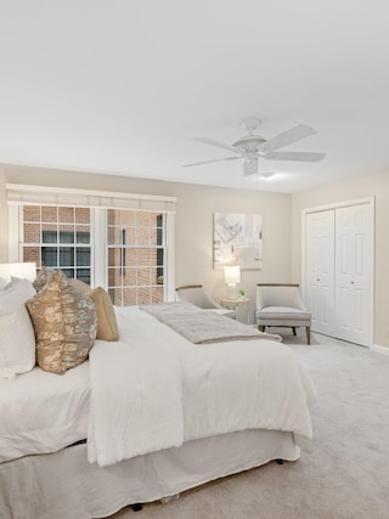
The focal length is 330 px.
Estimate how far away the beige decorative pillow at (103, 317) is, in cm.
207.9
